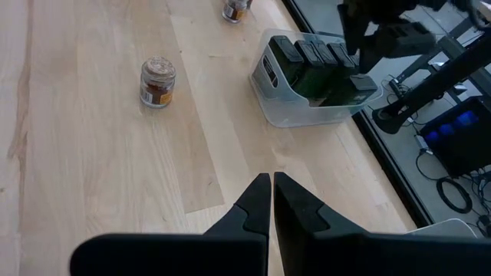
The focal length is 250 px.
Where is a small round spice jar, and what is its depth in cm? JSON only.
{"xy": [157, 67], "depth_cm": 29.2}
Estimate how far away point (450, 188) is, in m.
1.971
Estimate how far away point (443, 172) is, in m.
2.056
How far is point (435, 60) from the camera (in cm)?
240.7
